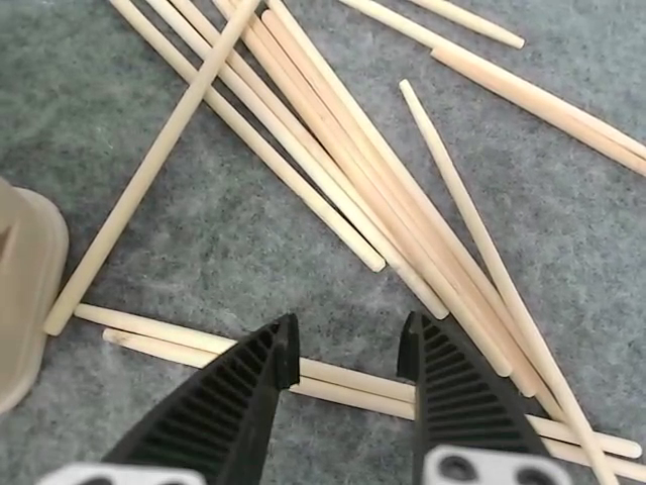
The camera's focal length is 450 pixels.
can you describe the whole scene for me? lots of slim, light wooden sticks are lying on a mottled grey surface, some bunched together and others crossing over each other. two black ridged gripper fingers come in from the bottom edge. part of a rounded cream-coloured object pokes in at the left.
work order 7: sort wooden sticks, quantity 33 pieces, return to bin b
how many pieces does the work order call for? it calls for 33 pieces.
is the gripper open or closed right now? it's open, with a clear gap between its two black fingers.
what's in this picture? a bunch of thin pale wooden sticks scattered on a grey felt-like surface, with two black gripper fingers reaching in from the bottom.
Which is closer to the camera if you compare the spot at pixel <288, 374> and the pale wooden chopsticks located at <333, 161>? the spot at pixel <288, 374>
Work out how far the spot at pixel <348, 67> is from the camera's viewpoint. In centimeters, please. 18.9 centimeters
